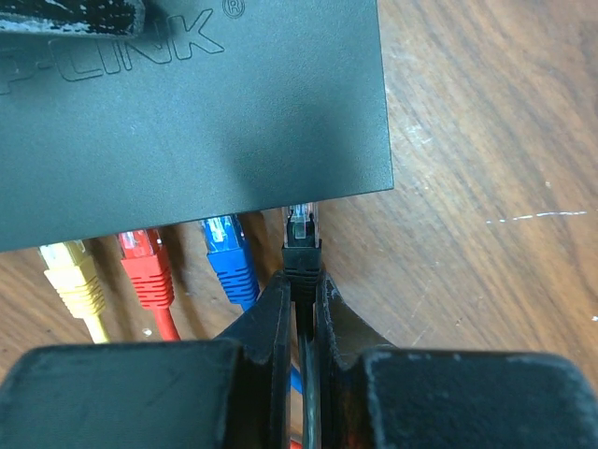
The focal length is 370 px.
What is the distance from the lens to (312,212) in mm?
119

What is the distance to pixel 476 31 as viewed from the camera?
0.382ft

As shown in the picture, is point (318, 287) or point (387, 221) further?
point (387, 221)

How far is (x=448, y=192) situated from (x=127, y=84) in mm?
111

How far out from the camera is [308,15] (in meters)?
0.092

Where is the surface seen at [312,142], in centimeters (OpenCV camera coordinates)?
(0.2, -2.4, 10.2)

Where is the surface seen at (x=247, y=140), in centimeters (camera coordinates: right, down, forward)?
(-1.6, -2.5, 10.2)

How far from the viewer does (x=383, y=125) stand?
0.101 meters

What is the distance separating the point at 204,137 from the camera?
102 millimetres

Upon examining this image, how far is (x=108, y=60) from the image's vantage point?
9.5cm

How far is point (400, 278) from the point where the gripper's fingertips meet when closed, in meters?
0.040

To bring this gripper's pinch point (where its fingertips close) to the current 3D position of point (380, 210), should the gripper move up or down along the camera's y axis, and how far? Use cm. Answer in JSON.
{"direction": "up", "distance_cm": 2.6}

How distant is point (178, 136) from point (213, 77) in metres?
0.019

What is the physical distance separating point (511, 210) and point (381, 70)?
0.265ft

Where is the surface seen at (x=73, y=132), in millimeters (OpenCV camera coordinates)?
(-64, -27, 100)

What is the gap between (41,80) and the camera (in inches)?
3.79

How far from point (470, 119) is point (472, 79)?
1.3 cm

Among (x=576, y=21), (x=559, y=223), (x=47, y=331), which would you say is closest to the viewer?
(x=576, y=21)

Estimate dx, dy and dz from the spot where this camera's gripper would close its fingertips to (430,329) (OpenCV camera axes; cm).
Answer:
(5.6, 2.6, 1.3)

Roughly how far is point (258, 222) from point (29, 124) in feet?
0.249

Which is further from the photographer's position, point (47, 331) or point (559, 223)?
point (47, 331)

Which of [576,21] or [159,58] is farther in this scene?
[576,21]

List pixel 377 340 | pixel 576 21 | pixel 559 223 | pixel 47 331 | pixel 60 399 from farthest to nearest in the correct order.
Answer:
pixel 47 331, pixel 559 223, pixel 576 21, pixel 377 340, pixel 60 399

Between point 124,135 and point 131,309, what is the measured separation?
0.088 m

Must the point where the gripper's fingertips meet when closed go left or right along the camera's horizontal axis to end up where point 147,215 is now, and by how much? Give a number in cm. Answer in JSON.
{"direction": "left", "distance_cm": 4.6}

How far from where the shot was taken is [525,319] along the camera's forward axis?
0.160 m

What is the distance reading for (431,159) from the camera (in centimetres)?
13.3
